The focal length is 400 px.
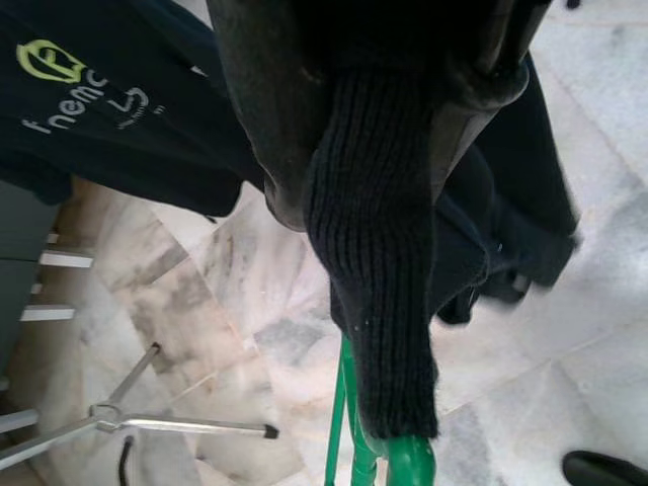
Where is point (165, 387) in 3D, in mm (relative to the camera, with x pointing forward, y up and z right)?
(1067, -369, -431)

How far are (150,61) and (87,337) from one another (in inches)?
41.15

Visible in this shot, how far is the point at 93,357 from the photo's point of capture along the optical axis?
1.210 metres

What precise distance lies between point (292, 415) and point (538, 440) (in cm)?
49.6

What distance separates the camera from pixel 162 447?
1048 millimetres

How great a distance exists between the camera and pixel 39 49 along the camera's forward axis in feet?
1.410

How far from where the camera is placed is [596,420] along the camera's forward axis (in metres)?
0.650

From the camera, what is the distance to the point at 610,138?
70.8cm

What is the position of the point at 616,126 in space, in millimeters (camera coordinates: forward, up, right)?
(706, 221, 517)

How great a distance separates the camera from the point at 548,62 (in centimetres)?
76.7

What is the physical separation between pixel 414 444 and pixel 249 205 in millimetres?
993

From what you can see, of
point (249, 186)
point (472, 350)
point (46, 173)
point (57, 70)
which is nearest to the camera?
point (57, 70)

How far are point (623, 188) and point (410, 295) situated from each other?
812 millimetres

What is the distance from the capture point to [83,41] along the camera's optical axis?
436 millimetres

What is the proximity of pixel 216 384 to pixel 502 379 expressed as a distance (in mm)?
663

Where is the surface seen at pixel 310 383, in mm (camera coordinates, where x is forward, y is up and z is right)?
(894, -298, -35)

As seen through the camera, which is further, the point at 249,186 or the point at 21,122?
the point at 249,186

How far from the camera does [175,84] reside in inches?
20.73

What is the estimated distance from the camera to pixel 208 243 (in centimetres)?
106.6

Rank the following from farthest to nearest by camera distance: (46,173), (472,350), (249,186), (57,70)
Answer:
(249,186) → (472,350) → (46,173) → (57,70)

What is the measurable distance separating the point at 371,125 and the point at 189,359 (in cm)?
109.5

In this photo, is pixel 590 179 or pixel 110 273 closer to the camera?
pixel 590 179

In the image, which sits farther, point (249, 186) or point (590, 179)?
point (249, 186)
